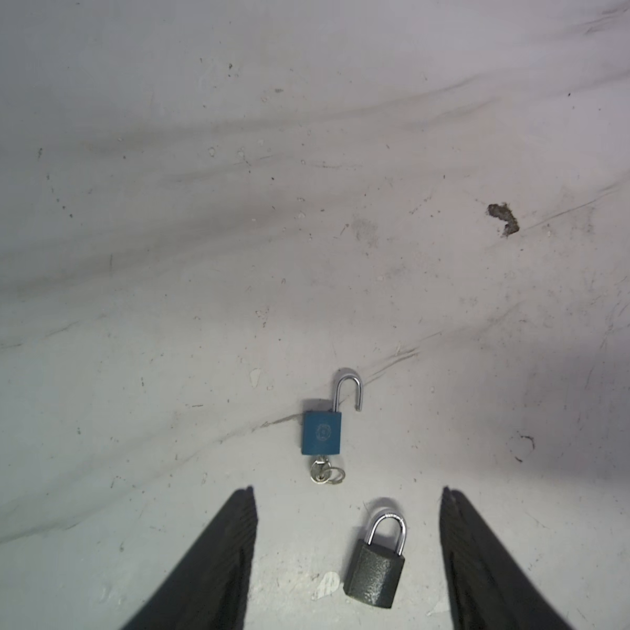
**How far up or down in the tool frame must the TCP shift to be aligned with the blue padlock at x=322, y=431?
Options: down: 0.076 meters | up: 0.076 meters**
down: 0.076 meters

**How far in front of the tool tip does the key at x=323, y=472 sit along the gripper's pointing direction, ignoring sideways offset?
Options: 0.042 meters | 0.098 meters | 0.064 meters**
0.098 meters

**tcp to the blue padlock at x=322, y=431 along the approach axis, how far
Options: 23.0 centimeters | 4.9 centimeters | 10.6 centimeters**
10.6 centimeters

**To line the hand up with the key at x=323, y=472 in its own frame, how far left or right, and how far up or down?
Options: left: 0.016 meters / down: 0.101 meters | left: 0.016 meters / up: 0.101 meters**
left: 0.016 meters / down: 0.101 meters

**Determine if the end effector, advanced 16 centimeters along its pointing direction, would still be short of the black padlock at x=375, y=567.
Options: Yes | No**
No

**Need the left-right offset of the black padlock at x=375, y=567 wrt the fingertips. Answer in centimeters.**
Right: 1.6 centimeters.

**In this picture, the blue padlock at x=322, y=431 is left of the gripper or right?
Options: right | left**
left

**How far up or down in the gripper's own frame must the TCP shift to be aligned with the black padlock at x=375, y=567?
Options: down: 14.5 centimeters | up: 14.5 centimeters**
down: 14.5 centimeters

